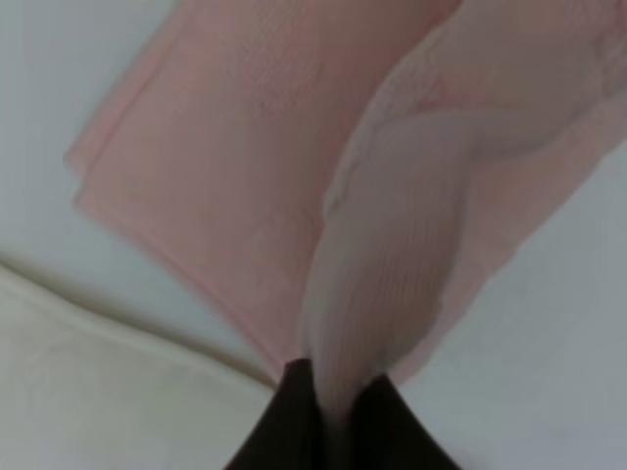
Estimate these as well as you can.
the surface at (9, 70) depth value: 20 centimeters
the surface at (193, 286) / the surface at (9, 70) distance: 9 centimeters
distance camera to the surface at (509, 96): 16 centimeters
measured depth of the surface at (83, 214): 20 centimeters
Euclidean the surface at (83, 214)–the surface at (84, 119): 3 centimeters
distance from the surface at (75, 216) to the surface at (509, 96): 14 centimeters
